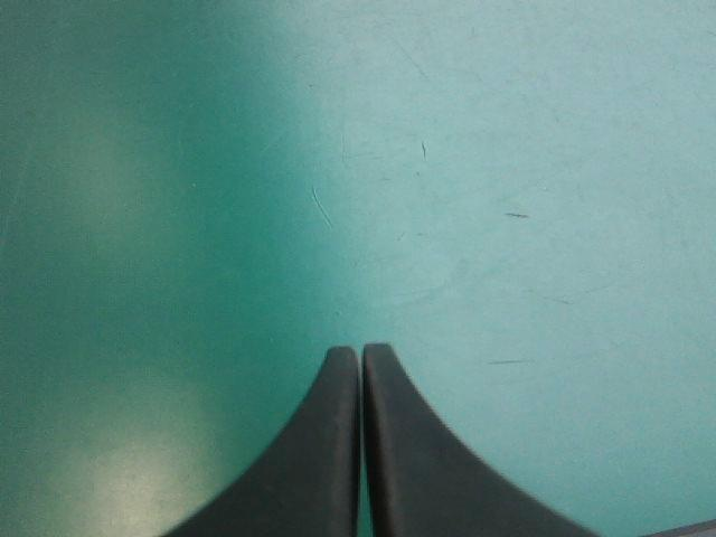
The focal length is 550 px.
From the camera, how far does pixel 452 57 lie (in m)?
0.25

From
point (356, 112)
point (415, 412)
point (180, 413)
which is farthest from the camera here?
point (356, 112)

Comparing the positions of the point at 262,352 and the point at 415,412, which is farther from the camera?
the point at 262,352

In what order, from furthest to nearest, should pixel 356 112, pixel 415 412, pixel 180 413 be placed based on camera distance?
pixel 356 112
pixel 180 413
pixel 415 412

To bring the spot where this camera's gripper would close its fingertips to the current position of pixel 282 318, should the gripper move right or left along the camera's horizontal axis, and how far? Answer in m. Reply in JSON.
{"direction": "left", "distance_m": 0.029}

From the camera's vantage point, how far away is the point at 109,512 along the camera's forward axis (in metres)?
0.19

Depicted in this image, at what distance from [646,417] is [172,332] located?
17.7 centimetres

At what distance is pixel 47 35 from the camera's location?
259 mm

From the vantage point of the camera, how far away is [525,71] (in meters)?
0.25

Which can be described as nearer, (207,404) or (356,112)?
(207,404)

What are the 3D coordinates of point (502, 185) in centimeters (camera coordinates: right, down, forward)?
(6.2, -2.3, 23.1)

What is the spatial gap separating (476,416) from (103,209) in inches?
6.66

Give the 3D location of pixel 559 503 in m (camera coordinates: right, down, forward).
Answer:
(0.071, 0.090, 0.191)

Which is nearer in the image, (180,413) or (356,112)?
(180,413)

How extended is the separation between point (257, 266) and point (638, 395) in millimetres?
150

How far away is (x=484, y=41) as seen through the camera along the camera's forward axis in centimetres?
25.4

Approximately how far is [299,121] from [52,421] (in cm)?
15.2

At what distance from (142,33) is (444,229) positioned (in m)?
0.17

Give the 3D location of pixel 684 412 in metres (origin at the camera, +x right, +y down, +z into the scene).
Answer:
(0.118, 0.061, 0.200)

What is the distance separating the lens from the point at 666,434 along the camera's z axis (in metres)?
0.20

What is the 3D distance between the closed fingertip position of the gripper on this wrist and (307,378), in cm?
9.1

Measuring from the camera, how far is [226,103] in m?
0.25

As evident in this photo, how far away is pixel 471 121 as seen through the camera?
241mm

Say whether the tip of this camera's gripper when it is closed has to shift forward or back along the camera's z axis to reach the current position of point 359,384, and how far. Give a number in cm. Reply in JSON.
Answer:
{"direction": "back", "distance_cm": 2.1}

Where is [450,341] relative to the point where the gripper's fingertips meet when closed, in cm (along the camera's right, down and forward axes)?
(3.5, 0.7, 9.0)

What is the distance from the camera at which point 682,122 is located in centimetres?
23.8

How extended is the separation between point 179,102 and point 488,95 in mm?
137
